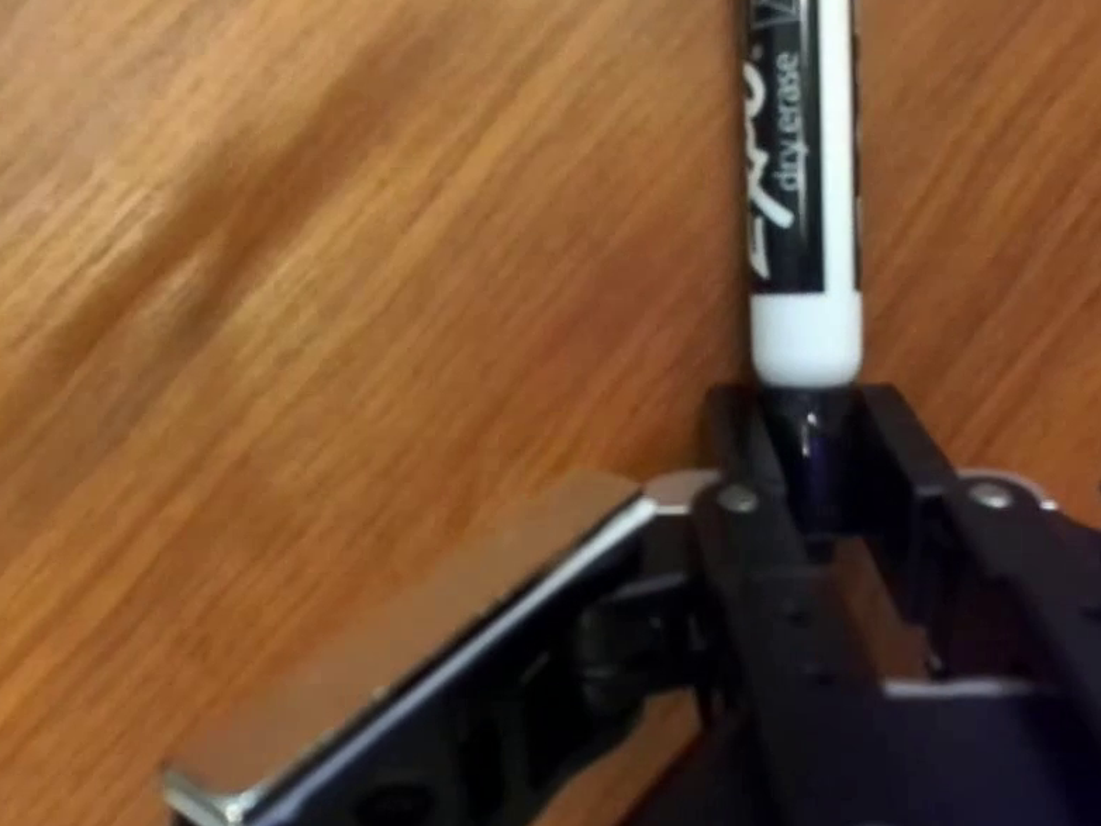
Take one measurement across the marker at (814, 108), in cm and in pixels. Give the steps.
Physical size ≈ 1.6 cm
Edges: (744, 109), (855, 108)
Size in pixels = √((855 − 744)² + (109 − 108)²) = 111 px
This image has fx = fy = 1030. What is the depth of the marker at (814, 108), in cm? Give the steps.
Distance from the camera = focal length × physical size / size in pixels = 1030 × 1.6 / 111 = 14.8 cm
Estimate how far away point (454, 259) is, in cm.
16.4
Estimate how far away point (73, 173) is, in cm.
15.7
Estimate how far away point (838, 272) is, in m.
0.155
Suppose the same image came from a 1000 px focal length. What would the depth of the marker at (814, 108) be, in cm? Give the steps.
Distance from the camera = focal length × physical size / size in pixels = 1000 × 1.6 / 111 = 14.4 cm
